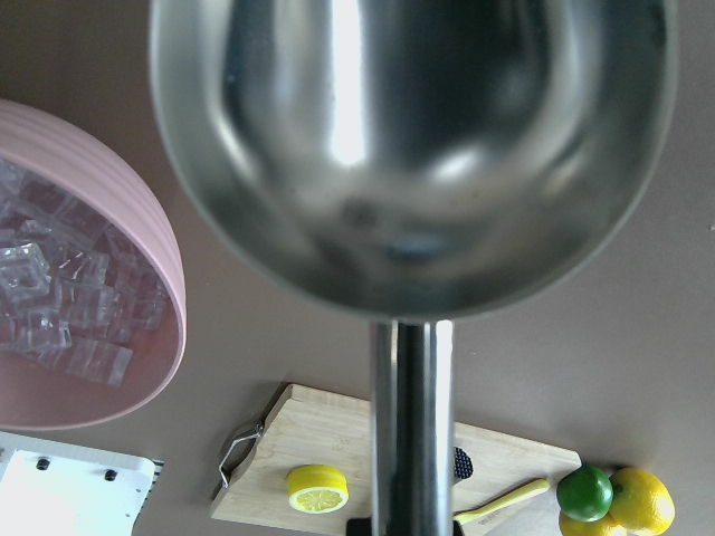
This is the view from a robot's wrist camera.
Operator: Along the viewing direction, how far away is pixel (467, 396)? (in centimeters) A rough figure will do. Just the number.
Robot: 47
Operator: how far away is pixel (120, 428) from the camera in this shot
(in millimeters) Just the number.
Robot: 476
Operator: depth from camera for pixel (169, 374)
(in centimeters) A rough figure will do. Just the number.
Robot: 28
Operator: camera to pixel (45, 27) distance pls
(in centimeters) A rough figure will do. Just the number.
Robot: 25
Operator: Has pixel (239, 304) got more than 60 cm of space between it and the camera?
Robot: No.
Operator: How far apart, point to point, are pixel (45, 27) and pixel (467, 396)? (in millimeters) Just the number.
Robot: 413
